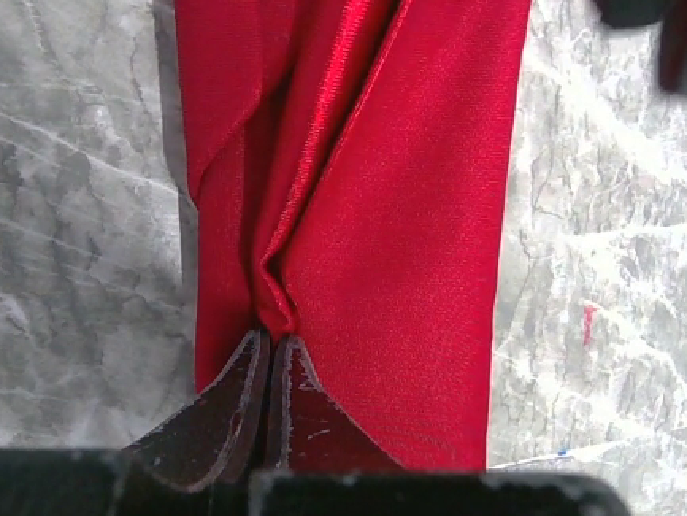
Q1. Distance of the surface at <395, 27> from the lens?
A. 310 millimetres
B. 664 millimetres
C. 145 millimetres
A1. C

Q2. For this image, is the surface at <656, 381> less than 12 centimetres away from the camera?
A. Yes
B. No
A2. B

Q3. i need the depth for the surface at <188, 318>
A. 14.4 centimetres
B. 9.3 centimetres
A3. A

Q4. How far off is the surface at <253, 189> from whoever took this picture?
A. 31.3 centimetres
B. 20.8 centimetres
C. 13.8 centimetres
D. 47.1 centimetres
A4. C

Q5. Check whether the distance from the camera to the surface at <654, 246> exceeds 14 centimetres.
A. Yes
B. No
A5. A

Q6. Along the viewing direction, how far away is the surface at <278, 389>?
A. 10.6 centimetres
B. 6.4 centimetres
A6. A

